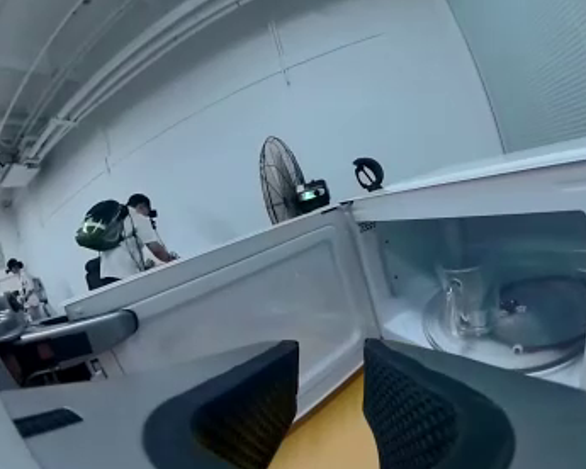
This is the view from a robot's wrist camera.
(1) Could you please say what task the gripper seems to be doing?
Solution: It seems to be putting a clear cup into a microwave or taking it out.
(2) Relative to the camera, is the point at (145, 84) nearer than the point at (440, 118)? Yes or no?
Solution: No
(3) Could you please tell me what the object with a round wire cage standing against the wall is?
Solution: An electric fan
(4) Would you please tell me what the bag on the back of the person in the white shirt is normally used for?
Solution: A backpack is normally used for carrying belongings on one's back.
